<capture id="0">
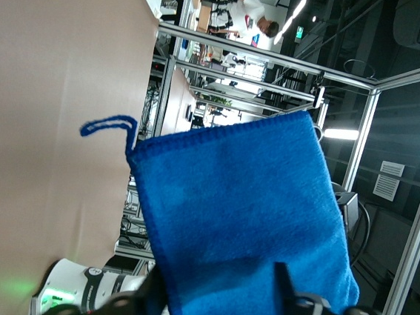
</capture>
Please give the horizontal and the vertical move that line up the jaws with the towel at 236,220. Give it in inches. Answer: 0.4 to the right, 1.6 up
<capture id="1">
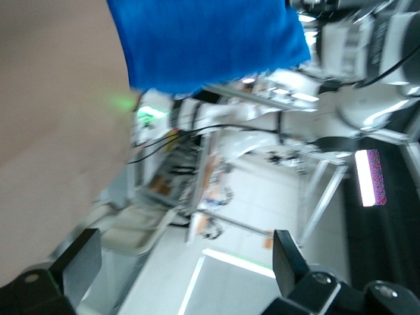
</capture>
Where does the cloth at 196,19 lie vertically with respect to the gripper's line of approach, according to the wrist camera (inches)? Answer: 6.2 up
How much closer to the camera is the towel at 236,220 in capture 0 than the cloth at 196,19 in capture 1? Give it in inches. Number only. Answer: 4.1
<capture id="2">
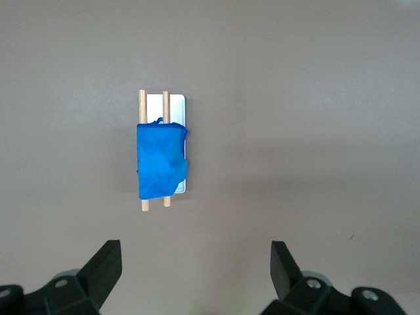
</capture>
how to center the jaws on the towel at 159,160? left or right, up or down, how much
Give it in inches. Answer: 3.8 to the left, 1.2 up
